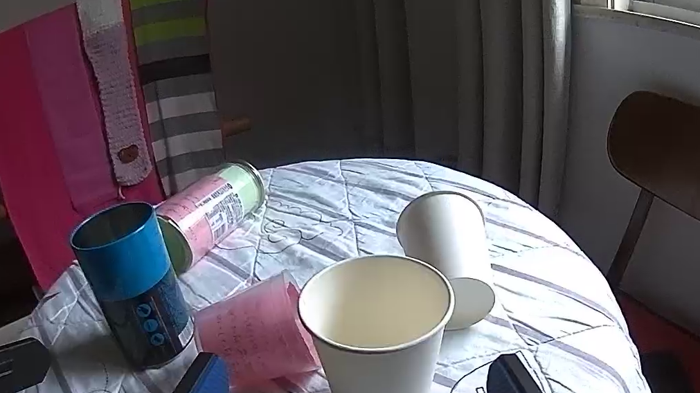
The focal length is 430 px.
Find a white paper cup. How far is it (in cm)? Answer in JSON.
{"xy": [442, 227], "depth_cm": 29.5}
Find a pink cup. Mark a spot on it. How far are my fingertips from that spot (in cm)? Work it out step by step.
Where the fingertips would meet: pixel (359, 368), depth ≈ 12.9 cm
Pink cup: pixel (253, 331), depth ≈ 24.2 cm
Forward = object depth - fingertip depth = 24.2 - 12.9 = 11.3 cm
Right of the fingertips ≈ -6.1 cm
Down from the fingertips ≈ 1.1 cm
Straight-line distance = √(forward² + right² + down²) = √(11.3² + (-6.1)² + 1.1²) = 12.9 cm
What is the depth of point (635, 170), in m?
0.624
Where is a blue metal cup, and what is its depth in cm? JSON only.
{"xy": [119, 246], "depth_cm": 23.5}
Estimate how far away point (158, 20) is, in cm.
92.5
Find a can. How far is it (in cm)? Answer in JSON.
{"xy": [199, 215], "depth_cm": 38.2}
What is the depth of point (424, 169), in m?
0.532
